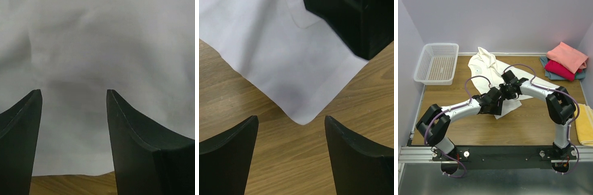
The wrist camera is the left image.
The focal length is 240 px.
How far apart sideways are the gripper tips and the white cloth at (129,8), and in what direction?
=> 3.5 cm to the right
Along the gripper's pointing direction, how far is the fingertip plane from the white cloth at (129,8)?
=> 3.6 cm
